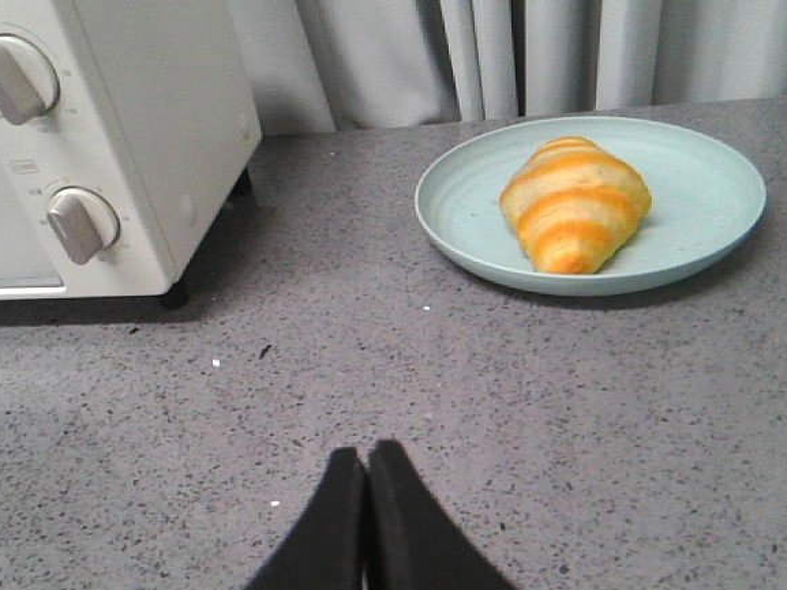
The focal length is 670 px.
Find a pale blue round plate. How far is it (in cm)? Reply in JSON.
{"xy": [475, 225], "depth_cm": 43.8}
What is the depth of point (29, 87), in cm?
30.7
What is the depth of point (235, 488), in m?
0.30
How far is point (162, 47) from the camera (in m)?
0.37
